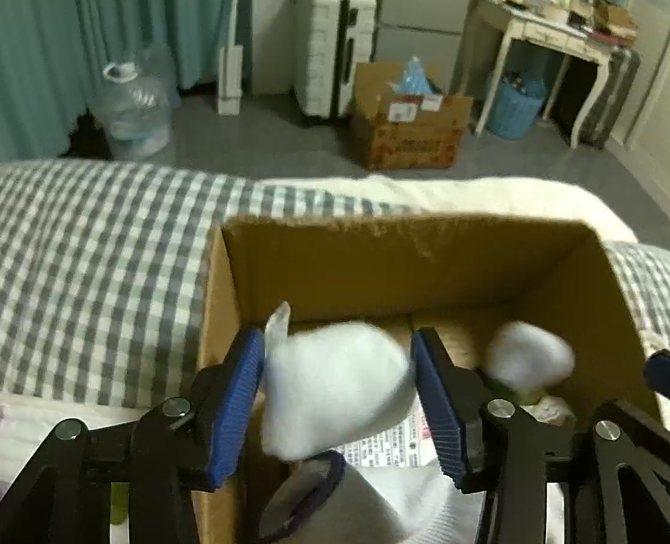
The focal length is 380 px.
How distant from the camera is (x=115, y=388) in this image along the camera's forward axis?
0.665 feet

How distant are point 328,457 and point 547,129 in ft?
7.98

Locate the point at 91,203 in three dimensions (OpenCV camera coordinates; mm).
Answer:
(-212, -55, 274)

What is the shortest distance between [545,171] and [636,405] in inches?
72.29

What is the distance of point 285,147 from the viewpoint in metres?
1.54

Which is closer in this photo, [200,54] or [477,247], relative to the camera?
[477,247]

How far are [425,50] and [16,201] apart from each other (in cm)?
161.6

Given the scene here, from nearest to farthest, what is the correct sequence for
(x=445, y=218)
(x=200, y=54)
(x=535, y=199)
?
(x=445, y=218) → (x=535, y=199) → (x=200, y=54)

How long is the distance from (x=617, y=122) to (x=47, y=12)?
126.16 inches

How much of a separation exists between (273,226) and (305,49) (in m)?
1.50

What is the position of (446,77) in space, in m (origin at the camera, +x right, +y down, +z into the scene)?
(0.522, -0.893, 1.531)

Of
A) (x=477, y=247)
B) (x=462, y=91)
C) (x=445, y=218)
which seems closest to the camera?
(x=445, y=218)

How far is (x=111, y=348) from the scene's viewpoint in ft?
0.70

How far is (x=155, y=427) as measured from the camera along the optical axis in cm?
7.1

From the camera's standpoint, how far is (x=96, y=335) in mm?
217

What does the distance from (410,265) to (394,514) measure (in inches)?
5.12

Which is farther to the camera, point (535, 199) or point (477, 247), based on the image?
point (535, 199)

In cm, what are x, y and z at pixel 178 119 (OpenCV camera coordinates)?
(-77.5, -73.4, 162.9)

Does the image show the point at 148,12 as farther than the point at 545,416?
Yes

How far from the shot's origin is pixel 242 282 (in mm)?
190

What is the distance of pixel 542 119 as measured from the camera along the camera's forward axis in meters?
1.99

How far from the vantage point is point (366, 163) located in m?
1.46

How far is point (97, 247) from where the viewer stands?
25.3 centimetres
